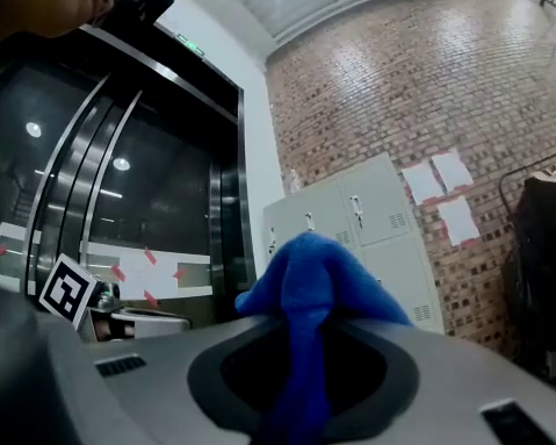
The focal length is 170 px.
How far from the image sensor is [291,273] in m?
0.093

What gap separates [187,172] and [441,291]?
6.257ft

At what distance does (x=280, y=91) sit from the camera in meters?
2.216

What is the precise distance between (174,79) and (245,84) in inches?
49.15

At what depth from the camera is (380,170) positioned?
0.815 m

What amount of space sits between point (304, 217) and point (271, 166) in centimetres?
89.9

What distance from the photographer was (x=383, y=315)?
0.074 meters

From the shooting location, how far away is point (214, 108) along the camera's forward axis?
4.120 feet

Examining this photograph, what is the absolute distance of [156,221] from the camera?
0.926 metres

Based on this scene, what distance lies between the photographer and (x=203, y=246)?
1107 mm

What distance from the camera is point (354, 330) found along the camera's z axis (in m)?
0.066

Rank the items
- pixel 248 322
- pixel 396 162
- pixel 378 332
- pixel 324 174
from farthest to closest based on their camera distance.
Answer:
pixel 324 174 > pixel 396 162 > pixel 248 322 > pixel 378 332

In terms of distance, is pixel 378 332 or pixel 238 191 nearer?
pixel 378 332

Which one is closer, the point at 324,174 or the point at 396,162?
the point at 396,162

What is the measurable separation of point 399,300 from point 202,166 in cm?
152.4

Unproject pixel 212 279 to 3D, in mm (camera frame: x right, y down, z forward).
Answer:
(-418, 358, 1078)

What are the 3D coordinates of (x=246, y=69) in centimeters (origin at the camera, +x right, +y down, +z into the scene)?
(-54.7, -227.1, 214.5)

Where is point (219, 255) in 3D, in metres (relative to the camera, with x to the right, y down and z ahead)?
(-0.397, 0.219, 1.177)

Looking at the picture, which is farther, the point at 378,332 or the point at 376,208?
the point at 376,208

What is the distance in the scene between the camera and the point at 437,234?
0.875m

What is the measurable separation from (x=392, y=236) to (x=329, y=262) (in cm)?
82.0

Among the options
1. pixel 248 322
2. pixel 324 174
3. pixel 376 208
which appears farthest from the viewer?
pixel 324 174

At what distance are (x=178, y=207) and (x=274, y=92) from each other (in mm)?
2291
